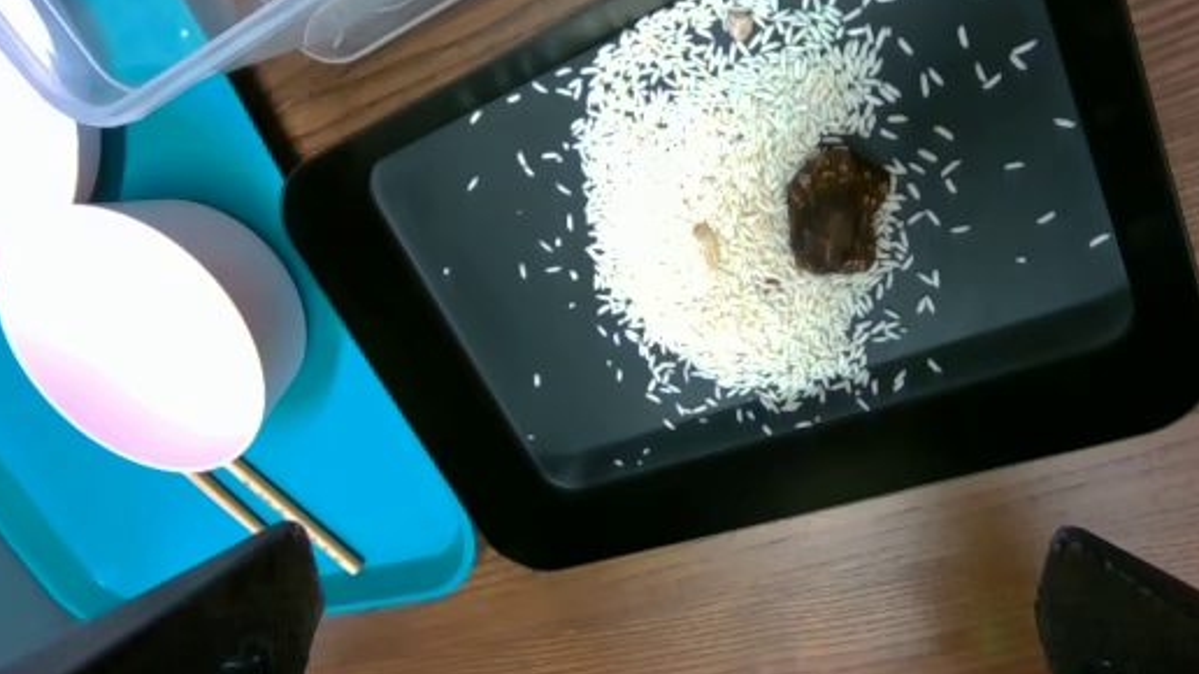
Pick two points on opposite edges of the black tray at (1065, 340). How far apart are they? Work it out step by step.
Physical size ≈ 27.6 cm
Edge pixels: (350, 324), (1150, 112)
Apparent size = √((1150 - 350)² + (324 - 112)²) = 828 px
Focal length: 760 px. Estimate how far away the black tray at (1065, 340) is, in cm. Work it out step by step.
Depth = focal length × physical size / apparent size = 760 × 27.6 / 828 = 25.3 cm
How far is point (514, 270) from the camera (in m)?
0.302
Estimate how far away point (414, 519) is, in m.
0.373
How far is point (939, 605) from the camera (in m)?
0.328
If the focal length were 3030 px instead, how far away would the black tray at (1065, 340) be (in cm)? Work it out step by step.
Depth = focal length × physical size / apparent size = 3030 × 27.6 / 828 = 101.0 cm
